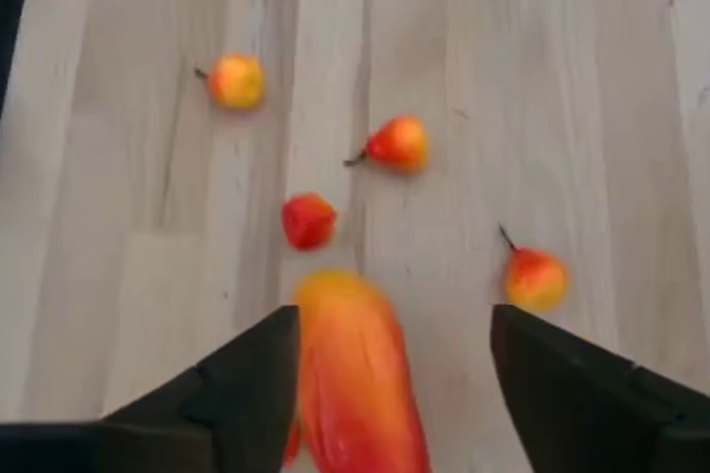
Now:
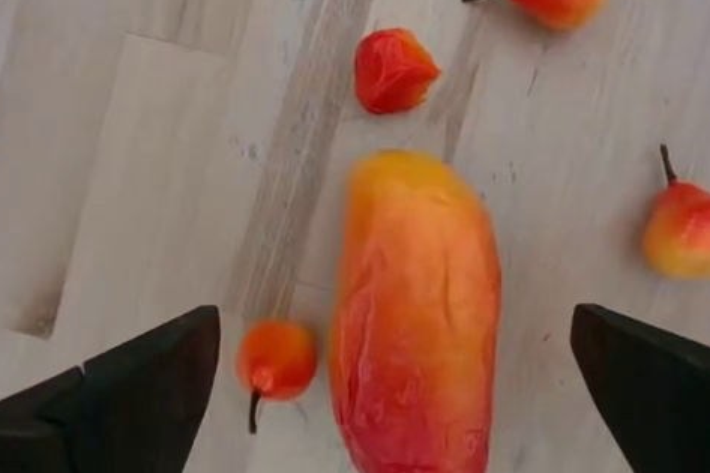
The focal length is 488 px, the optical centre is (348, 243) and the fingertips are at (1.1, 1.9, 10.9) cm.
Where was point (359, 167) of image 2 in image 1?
[299, 288]
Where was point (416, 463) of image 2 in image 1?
out of view
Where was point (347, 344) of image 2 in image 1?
[311, 410]
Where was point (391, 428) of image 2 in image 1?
[351, 460]
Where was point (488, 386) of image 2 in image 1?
[412, 417]
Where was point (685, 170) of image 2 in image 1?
[519, 238]
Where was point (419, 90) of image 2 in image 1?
[329, 230]
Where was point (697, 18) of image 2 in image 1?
[497, 144]
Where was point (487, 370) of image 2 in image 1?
[408, 405]
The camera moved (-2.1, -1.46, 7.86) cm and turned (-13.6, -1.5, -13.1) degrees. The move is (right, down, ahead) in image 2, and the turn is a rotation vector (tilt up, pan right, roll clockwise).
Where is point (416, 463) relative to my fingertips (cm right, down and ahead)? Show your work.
In image 1: out of view, so can't triangulate
Depth ≈ 14.8 cm
Right of the camera = (x - centre x) * depth / focal length = (416 - 348) * 14.8 / 488 = 2.1 cm
Down from the camera = (y - centre y) * depth / focal length = (463 - 243) * 14.8 / 488 = 6.7 cm
From the fingertips = (right, down, depth) - fingertips = (2.1, 6.7, 14.8) - (1.1, 1.9, 10.9) = (1.0, 4.8, 3.9) cm
Between the fingers? no
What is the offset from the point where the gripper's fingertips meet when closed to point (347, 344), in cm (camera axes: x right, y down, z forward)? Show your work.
In image 1: (311, 410)
Lens distortion: small
Without the rotation = (311, 410) rotated by (13.6, 1.5, 13.1) degrees = (303, 278)
Parallax in y = 278 - 344 = -66 px
Pixels from centre = 278 - 243 = 35 px
Depth = (focal length * move down - pixels from centre * move ahead) / parallax = (488 * (-1.46) - 35 * 7.86) / (-66) = (-712.48 - 275.1) / (-66) = -987.58 / (-66) = 15.0 cm
Right of the camera = (x - centre x) * depth / focal length = (347 - 348) * 15.0 / 488 = 0.0 cm
Down from the camera = (y - centre y) * depth / focal length = (344 - 243) * 15.0 / 488 = 3.1 cm
From the fingertips = (right, down, depth) - fingertips = (0.0, 3.1, 15.0) - (1.1, 1.9, 10.9) = (-1.1, 1.2, 4.1) cm
Between the fingers? no
